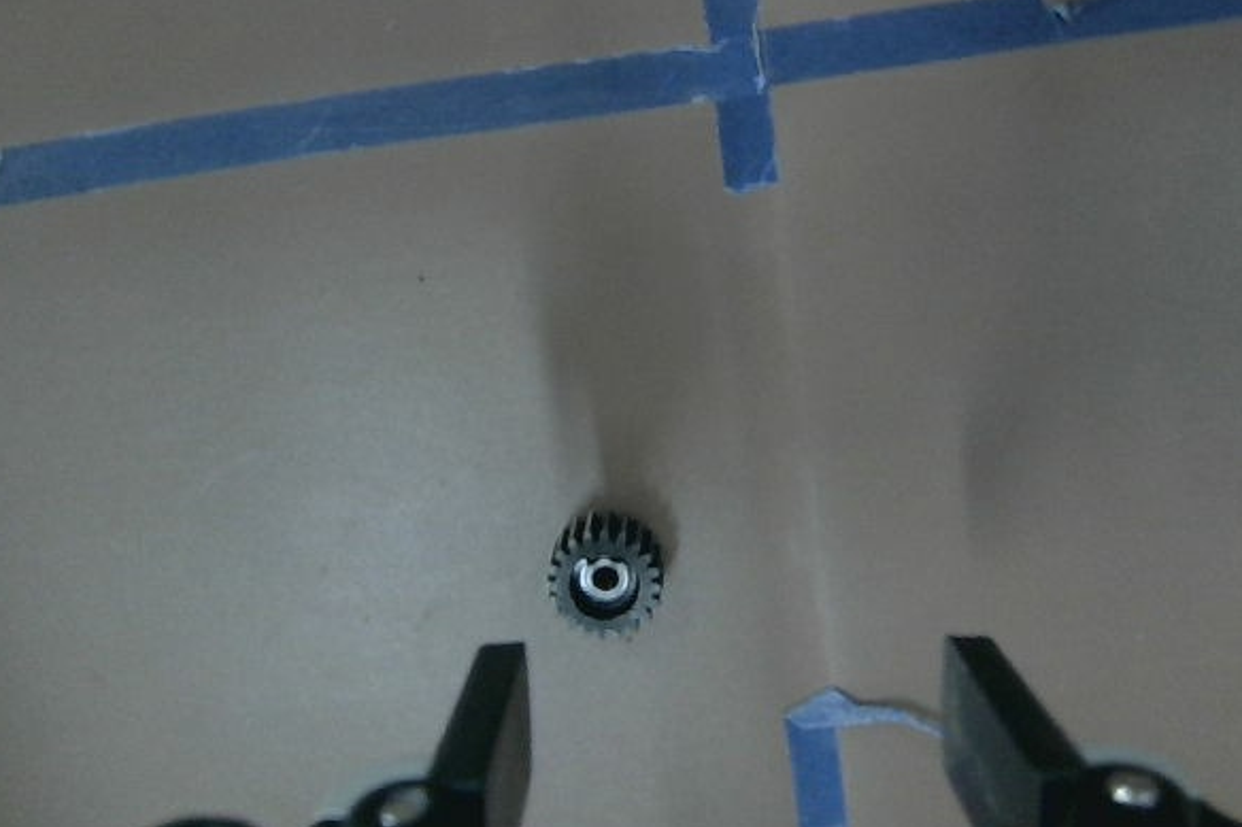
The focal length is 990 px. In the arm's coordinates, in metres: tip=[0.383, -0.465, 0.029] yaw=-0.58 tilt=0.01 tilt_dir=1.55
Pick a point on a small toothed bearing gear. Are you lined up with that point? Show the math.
Small toothed bearing gear: at (605, 575)
Where the gripper would land: (721, 605)
Error right in the picture ~ -0.021 m
Error up in the picture ~ 0.009 m
Picture right, in the arm's axes = (cos(yaw), sin(yaw)) = (cos(-0.58), sin(-0.58)) = (0.836, -0.548)
Picture up, in the arm's axes = (-sin(yaw), cos(yaw)) = (0.548, 0.836)
Move = error right * picture right + error up * picture up = -0.021 * (0.836, -0.548) + 0.009 * (0.548, 0.836) = (-0.013, 0.019) m
Goal = tip + move = (0.383, -0.465) + (-0.013, 0.019) = (0.370, -0.446) m
Distance to move = sqrt((-0.013)**2 + 0.019**2) = 0.023 m
Lined up (within 0.02 m)? 0.023 >= 0.02, so no
